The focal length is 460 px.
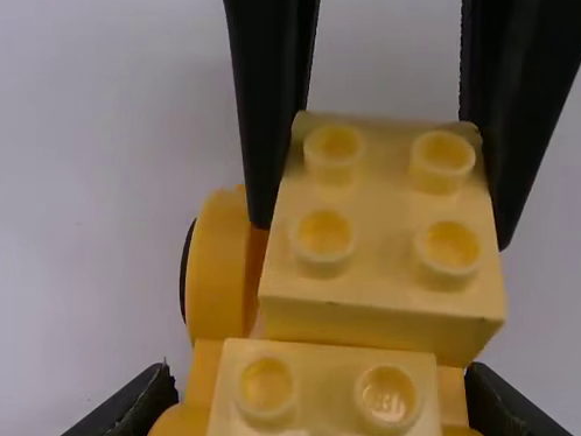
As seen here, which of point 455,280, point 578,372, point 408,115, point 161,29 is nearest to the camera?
point 455,280

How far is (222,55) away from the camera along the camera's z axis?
7.21 inches

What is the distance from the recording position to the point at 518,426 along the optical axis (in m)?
0.065

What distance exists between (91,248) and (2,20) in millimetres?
137

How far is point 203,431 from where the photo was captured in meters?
0.069

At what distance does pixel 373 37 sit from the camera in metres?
0.190

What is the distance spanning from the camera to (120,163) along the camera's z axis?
0.147 meters

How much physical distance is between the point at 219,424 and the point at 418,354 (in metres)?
0.030

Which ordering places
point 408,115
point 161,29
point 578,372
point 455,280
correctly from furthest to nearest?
point 161,29, point 408,115, point 578,372, point 455,280

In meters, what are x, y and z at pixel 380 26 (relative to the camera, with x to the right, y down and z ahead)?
(0.039, -0.083, 0.196)

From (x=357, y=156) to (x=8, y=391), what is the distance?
9.5 centimetres

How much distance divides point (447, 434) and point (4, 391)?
3.77 inches

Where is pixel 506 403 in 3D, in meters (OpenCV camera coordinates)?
(0.035, 0.030, 0.072)

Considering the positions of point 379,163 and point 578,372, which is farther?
point 578,372

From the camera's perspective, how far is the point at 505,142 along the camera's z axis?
6.5 centimetres

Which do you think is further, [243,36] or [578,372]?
[578,372]

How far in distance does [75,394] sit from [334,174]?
0.259ft

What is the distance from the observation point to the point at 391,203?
6.9 centimetres

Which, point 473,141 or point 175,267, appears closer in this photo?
point 473,141

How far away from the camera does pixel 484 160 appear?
72mm

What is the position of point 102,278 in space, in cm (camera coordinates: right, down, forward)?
(-5.0, 1.6, 12.2)

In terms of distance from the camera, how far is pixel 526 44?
59 mm
